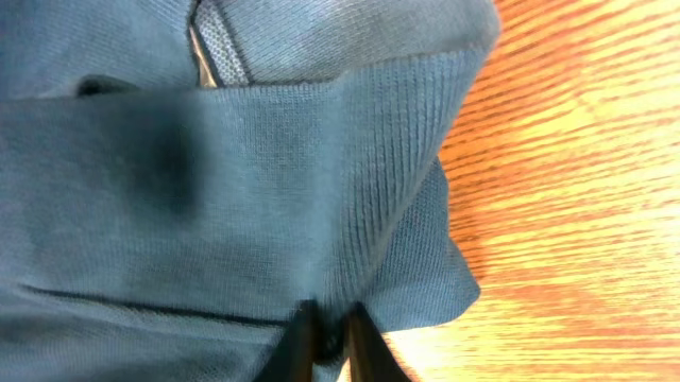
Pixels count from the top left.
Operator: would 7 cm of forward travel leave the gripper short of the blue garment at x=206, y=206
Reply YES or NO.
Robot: NO
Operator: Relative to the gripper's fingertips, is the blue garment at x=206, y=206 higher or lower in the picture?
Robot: The blue garment at x=206, y=206 is higher in the picture.
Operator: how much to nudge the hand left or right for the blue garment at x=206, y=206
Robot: From here, 2.0 in left.
